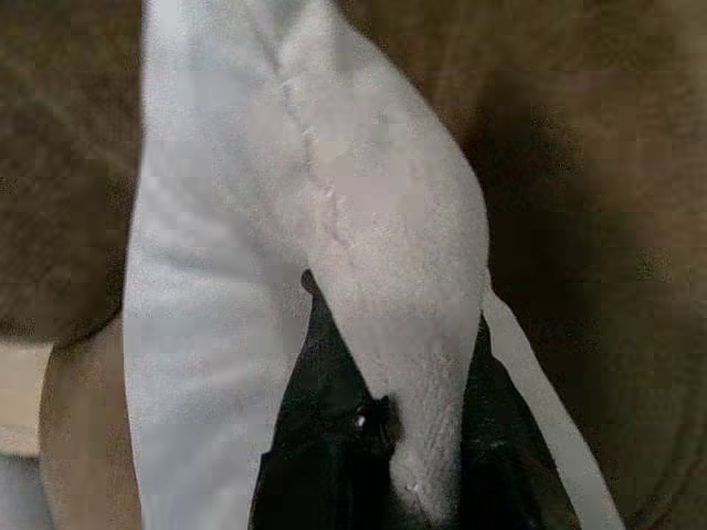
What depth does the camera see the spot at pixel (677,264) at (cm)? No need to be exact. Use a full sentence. Looking through the camera, the spot at pixel (677,264) is about 19 cm away.
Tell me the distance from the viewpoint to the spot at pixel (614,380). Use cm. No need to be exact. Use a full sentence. The spot at pixel (614,380) lies at roughly 21 cm from the camera.
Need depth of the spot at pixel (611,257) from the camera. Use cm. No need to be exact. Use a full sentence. The distance from the camera to the spot at pixel (611,257) is 20 cm.
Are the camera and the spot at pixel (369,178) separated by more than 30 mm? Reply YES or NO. YES
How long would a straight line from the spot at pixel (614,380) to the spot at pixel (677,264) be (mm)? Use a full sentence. The spot at pixel (614,380) and the spot at pixel (677,264) sit about 60 mm from each other.
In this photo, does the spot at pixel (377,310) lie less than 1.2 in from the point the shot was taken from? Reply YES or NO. NO
